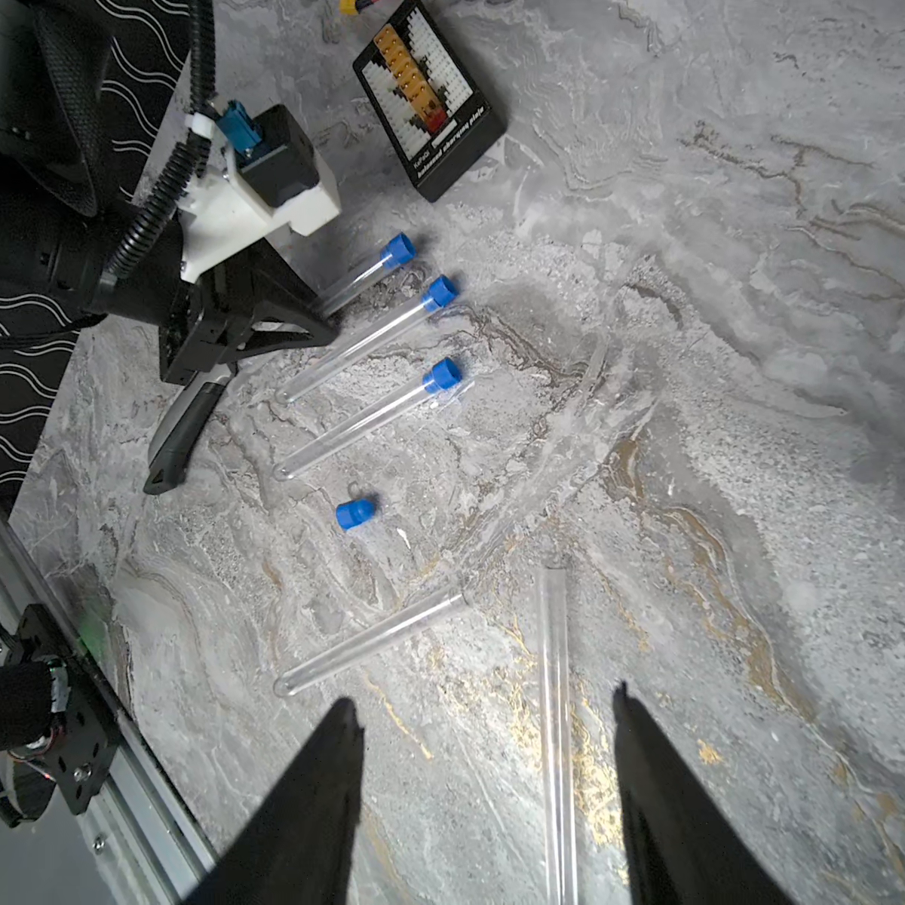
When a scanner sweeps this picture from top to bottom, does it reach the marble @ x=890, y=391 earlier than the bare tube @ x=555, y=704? yes
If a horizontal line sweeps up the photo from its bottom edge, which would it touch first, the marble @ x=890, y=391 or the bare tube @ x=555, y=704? the bare tube
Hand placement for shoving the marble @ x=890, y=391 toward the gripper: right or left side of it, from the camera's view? right
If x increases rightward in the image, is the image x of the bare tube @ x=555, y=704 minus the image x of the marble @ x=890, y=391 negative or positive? negative
